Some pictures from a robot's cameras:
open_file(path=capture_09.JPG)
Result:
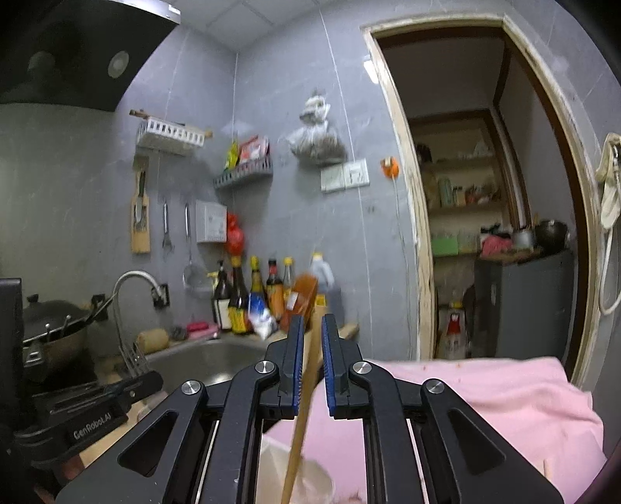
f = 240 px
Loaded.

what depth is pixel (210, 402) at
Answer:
Approx. 0.063 metres.
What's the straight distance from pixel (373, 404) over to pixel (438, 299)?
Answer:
Approx. 1.950 metres.
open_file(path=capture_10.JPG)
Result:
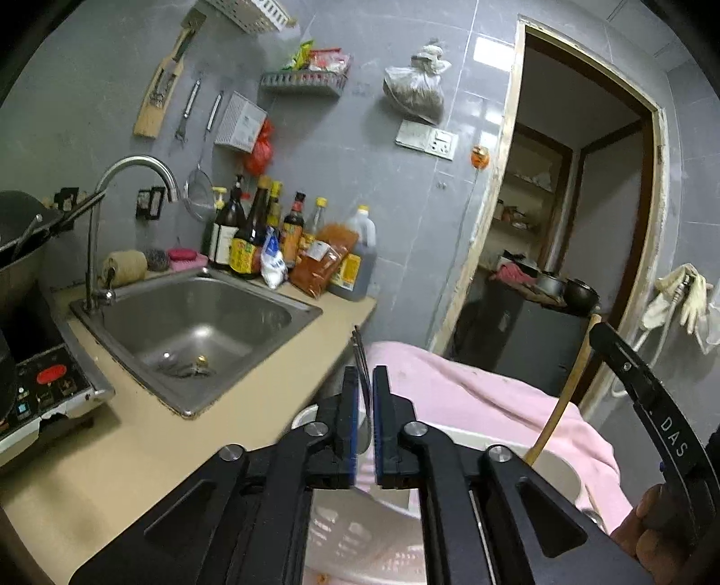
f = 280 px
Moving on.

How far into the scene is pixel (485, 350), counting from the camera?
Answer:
Approx. 1.339 metres.
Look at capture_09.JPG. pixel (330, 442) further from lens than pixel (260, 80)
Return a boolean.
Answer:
False
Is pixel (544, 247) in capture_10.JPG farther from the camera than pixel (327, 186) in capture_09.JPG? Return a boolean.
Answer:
True
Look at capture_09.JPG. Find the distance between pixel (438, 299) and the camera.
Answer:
Approx. 1.693 metres.
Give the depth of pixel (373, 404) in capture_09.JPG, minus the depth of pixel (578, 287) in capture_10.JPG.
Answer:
-1.017 metres.
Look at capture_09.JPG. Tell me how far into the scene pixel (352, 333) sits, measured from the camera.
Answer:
Approx. 0.733 metres.
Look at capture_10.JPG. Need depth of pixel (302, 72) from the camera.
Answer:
Approx. 0.592 metres.
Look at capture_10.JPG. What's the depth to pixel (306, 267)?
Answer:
Approx. 0.704 metres.
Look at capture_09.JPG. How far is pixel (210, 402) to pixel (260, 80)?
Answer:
Approx. 1.315 metres.
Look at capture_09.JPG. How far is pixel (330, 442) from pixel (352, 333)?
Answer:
Approx. 0.494 metres.
